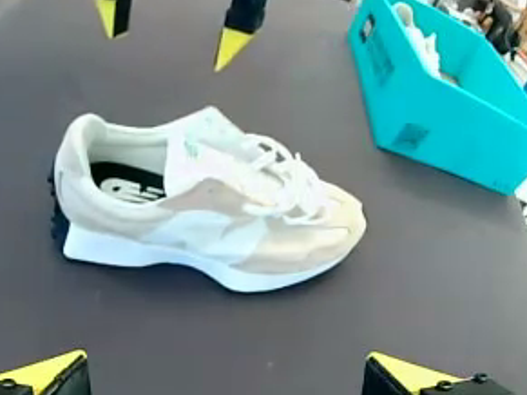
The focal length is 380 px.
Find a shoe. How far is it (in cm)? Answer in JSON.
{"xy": [209, 196], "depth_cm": 26.2}
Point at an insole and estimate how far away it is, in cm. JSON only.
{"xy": [127, 183], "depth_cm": 32.5}
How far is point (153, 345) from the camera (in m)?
0.298
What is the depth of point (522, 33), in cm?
363.9
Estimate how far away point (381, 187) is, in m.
0.467
